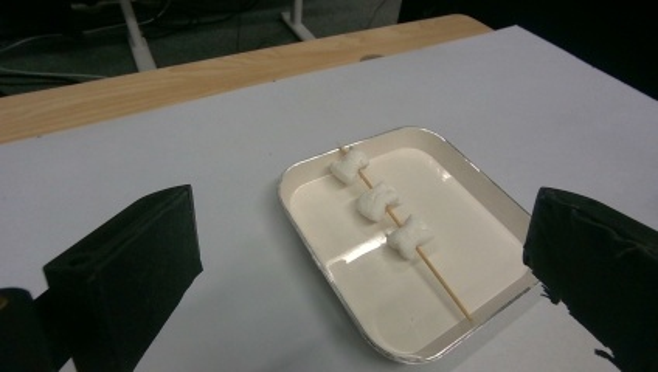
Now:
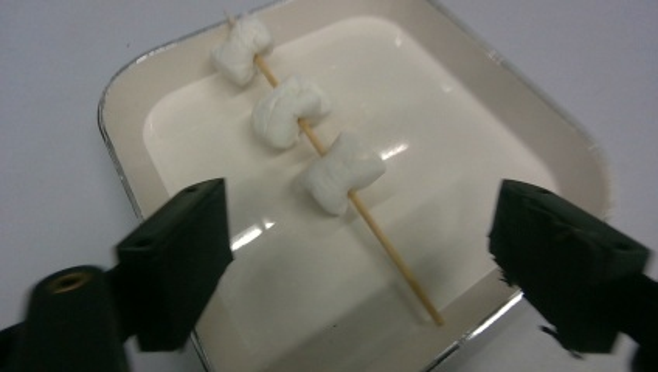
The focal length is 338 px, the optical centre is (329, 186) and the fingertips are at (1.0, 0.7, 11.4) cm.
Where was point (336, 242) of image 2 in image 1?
[408, 275]
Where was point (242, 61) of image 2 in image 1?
[353, 172]
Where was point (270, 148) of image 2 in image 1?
[368, 220]
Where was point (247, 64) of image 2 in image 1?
[355, 173]
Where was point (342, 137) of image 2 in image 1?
[411, 216]
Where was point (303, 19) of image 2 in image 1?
[378, 149]
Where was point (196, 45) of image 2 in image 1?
[323, 160]
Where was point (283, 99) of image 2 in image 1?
[379, 195]
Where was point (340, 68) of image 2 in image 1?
[400, 178]
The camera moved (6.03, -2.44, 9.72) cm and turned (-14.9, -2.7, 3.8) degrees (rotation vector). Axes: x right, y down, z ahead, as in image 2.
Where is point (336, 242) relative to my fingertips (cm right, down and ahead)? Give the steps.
Same point in image 1: (408, 275)
Lens distortion: small
Corrected for the turn = (408, 275) rotated by (14.9, 2.7, -3.8) degrees = (425, 180)
Parallax in x = 425 − 336 = 89 px
Pixels from centre = 425 − 329 = 96 px
Depth = (focal length × move right − pixels from centre × move ahead) / parallax = (338 × 6.03 − 96 × 9.72) / 89 = (2038.14 − 933.12) / 89 = 1105.02 / 89 = 12.4 cm
Right of the camera = (x − centre x) × depth / focal length = (336 − 329) × 12.4 / 338 = 0.3 cm
Down from the camera = (y − centre y) × depth / focal length = (242 − 186) × 12.4 / 338 = 2.1 cm
From the fingertips = (right, down, depth) − fingertips = (0.3, 2.1, 12.4) − (1.0, 0.7, 11.4) = (-0.7, 1.4, 1.0) cm
Between the fingers? maybe
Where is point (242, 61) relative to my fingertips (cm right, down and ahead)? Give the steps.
Same point in image 1: (353, 172)
Lens distortion: small
Corrected for the turn = (353, 172) rotated by (14.9, 2.7, -3.8) degrees = (367, 78)
Parallax in x = 367 − 242 = 125 px
Pixels from centre = 367 − 329 = 38 px
Depth = (focal length × move right − pixels from centre × move ahead) / parallax = (338 × 6.03 − 38 × 9.72) / 125 = (2038.14 − 369.36) / 125 = 1668.78 / 125 = 13.4 cm
Right of the camera = (x − centre x) × depth / focal length = (242 − 329) × 13.4 / 338 = -3.4 cm
Down from the camera = (y − centre y) × depth / focal length = (61 − 186) × 13.4 / 338 = -5.0 cm
From the fingertips = (right, down, depth) − fingertips = (-3.4, -5.0, 13.4) − (1.0, 0.7, 11.4) = (-4.4, -5.7, 2.0) cm
Between the fingers? no
